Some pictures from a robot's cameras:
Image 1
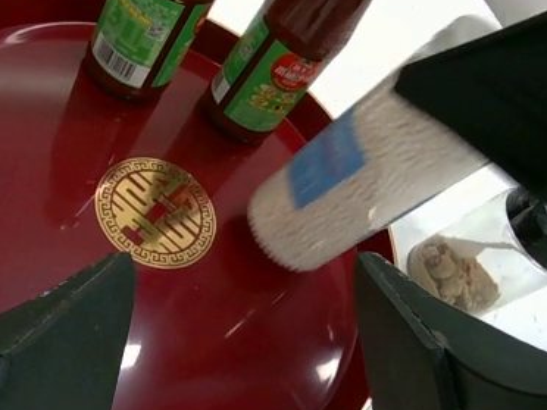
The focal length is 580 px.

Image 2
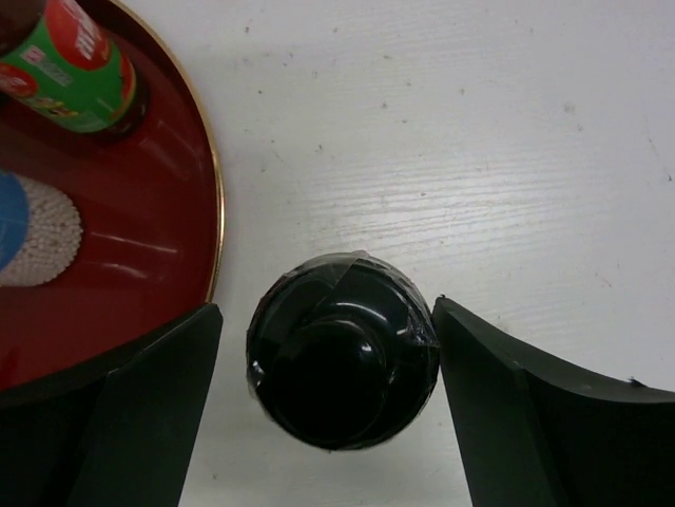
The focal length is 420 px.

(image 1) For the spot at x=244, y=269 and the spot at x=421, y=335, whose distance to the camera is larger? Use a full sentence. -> Seen from the camera, of the spot at x=244, y=269 and the spot at x=421, y=335 the further one is the spot at x=244, y=269.
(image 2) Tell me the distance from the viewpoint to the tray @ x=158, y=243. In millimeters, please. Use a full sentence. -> The range from the camera to the tray @ x=158, y=243 is 231 mm.
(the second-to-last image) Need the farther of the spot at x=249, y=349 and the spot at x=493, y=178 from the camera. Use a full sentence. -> Between the spot at x=249, y=349 and the spot at x=493, y=178, the more distant from the lens is the spot at x=493, y=178.
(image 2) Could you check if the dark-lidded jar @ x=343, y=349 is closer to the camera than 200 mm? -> yes
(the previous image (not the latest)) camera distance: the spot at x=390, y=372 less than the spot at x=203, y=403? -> yes
